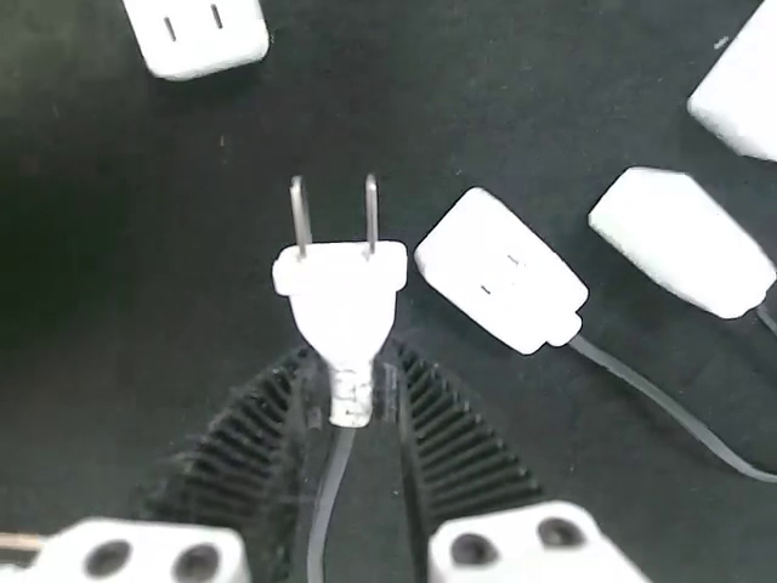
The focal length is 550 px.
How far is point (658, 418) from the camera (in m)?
0.21
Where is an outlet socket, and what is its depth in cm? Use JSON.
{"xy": [196, 29], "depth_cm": 13.7}
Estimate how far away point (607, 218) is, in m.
0.17
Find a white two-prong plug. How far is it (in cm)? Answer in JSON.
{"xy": [341, 286], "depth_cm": 10.6}
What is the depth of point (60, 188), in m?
0.17
